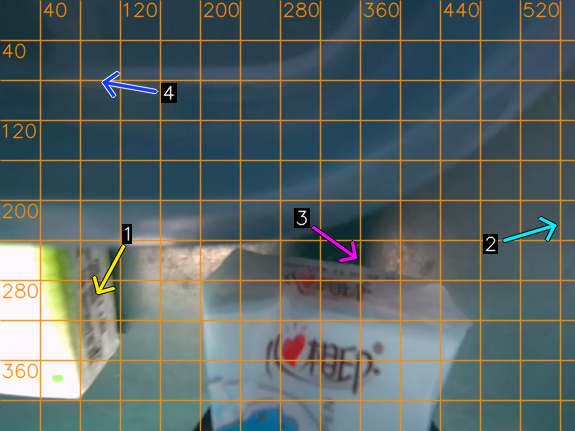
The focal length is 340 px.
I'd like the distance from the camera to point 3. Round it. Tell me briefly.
Depth: 11 cm.

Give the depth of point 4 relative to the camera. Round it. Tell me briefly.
About 10 cm.

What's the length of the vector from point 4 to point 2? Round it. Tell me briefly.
approx 14 cm

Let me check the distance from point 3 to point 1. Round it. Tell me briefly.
roughly 9 cm

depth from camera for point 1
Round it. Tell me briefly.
It's 11 cm away.

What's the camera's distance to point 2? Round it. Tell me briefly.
Somewhere near 11 cm.

